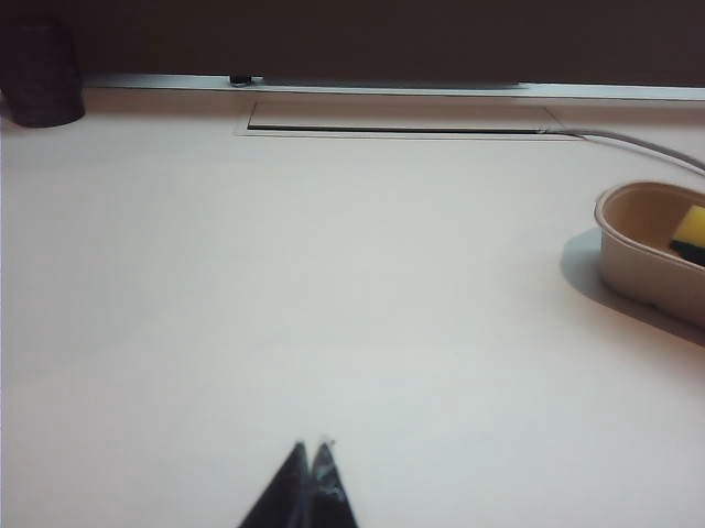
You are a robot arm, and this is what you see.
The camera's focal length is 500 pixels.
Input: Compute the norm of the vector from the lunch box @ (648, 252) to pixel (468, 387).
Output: About 0.138 metres
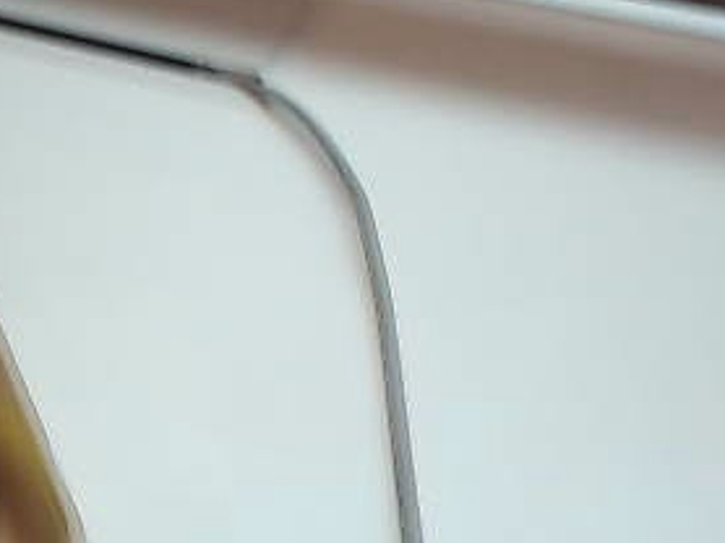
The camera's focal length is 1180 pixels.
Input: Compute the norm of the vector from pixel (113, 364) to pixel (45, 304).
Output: About 0.048 metres
